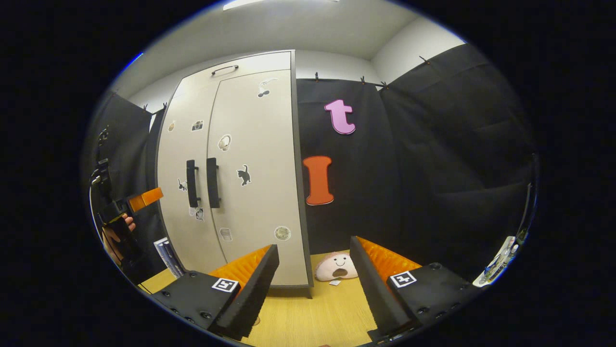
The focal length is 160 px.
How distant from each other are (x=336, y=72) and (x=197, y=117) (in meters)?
1.497

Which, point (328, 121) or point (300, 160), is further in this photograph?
point (328, 121)

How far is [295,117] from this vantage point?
1.310 feet

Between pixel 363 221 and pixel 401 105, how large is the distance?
3.170 feet

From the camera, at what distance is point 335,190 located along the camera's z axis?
0.931 metres

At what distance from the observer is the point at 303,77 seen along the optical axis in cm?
96.4

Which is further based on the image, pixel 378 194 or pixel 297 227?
pixel 378 194

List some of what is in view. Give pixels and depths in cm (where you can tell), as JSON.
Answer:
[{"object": "desk", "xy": [313, 313]}, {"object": "plush toy", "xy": [336, 266], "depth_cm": 63.3}]

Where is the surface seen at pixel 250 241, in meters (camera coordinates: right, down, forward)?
(-0.168, 0.212, 0.390)

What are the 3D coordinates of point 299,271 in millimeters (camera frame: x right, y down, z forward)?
(-30, 337, 404)

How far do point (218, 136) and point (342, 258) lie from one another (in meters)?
0.767

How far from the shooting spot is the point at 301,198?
396 mm

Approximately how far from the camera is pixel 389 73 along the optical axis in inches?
48.81

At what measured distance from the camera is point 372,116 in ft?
3.108

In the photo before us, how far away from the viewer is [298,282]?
40.8 centimetres

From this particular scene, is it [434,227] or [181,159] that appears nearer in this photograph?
[181,159]

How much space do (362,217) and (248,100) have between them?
3.123 feet

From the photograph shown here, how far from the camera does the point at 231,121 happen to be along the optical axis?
0.385 metres
